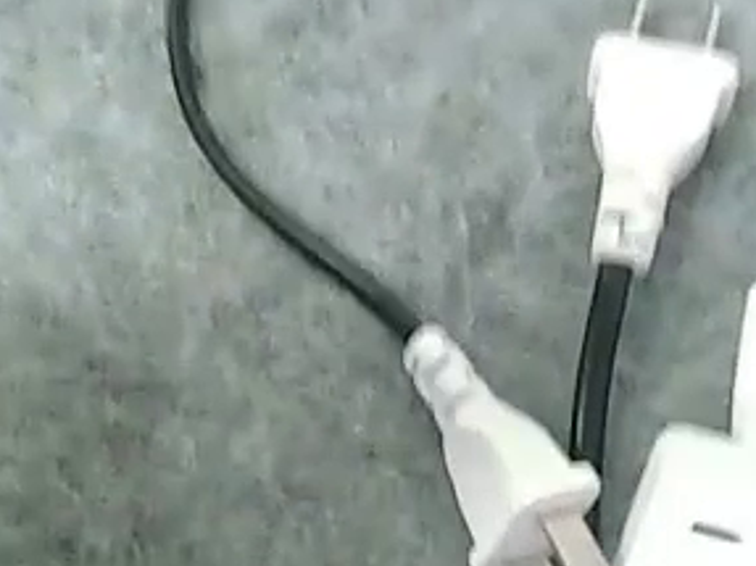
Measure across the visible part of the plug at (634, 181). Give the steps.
True span ≈ 3.7 cm
Opposite edges: (613, 261), (673, 39)
Apparent span = sqrt((673 - 613)^2 + (261 - 39)^2) = 230 px
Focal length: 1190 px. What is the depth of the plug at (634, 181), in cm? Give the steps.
Depth = focal length * true span / apparent span = 1190 * 3.7 / 230 = 19.1 cm
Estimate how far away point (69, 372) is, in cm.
20.2
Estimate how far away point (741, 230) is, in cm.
18.9
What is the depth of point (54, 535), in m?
0.197
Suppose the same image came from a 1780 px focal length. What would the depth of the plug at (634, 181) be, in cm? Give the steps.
Depth = focal length * true span / apparent span = 1780 * 3.7 / 230 = 28.6 cm
